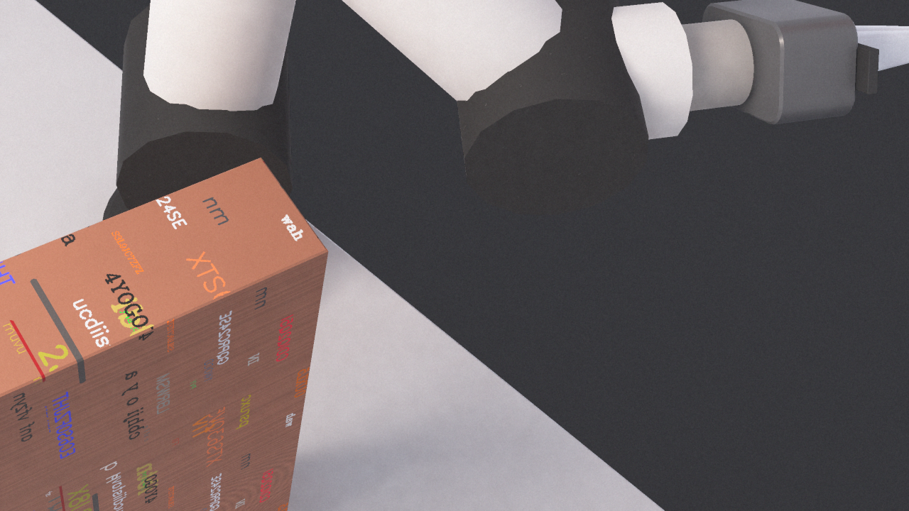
the surface at [93, 330] vs the surface at [232, 486] farther: The surface at [232, 486]
the surface at [783, 34] distance from viewpoint: 718 mm
camera depth of the surface at [267, 503]: 742 mm
depth of the surface at [302, 446]: 844 mm
the surface at [195, 503] distance from lens: 685 mm
the surface at [243, 507] distance to camera: 727 mm
